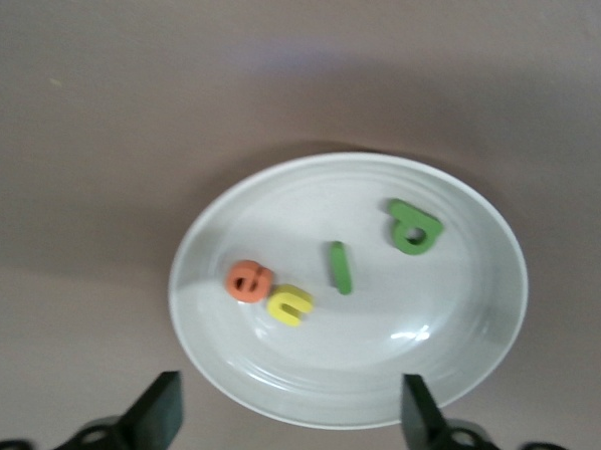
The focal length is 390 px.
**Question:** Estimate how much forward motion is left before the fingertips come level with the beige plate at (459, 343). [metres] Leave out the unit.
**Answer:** 0.082

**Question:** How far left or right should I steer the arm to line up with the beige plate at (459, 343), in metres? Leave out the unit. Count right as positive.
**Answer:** 0.100

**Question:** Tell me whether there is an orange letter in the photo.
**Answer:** Yes, there is an orange letter.

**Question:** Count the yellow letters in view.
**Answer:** One yellow letter

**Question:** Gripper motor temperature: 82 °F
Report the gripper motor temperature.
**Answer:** 82 °F

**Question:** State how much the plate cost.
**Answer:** I can't tell the plate's price from a photo.

